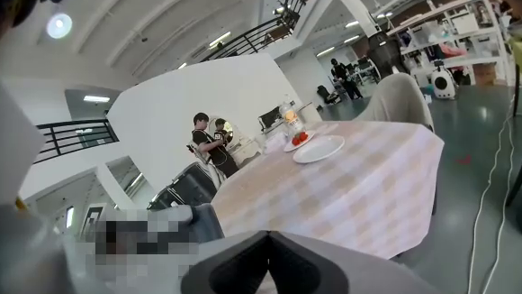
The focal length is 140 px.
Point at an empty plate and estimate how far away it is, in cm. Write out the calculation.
Pixel: (319, 149)
Endpoints: (292, 157), (343, 138)
Size in pixels = √((343 - 292)² + (157 - 138)²) = 54 px
Physical size ≈ 15.7 cm
Depth = focal length · physical size / size in pixels = 140 · 15.7 / 54 = 40.7 cm
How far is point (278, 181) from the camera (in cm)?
37.9
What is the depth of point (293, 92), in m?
2.505
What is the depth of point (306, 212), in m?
0.216
